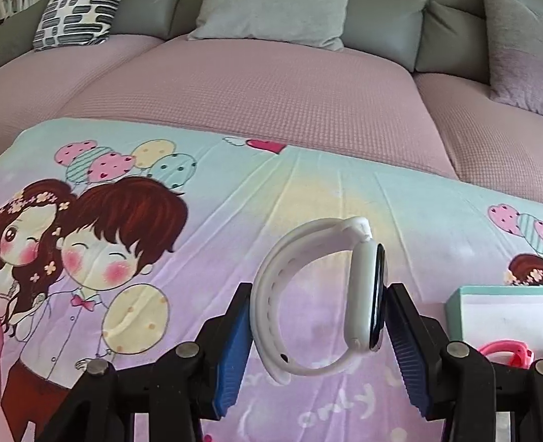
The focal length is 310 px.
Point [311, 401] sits 7.9 inches from the camera.
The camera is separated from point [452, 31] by 27.0 inches.
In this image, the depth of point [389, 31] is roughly 29.0 inches.
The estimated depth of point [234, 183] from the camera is 13.5 inches.
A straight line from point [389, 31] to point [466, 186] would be 24.7 inches long.
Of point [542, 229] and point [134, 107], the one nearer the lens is point [542, 229].
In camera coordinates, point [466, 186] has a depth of 14.5 inches.
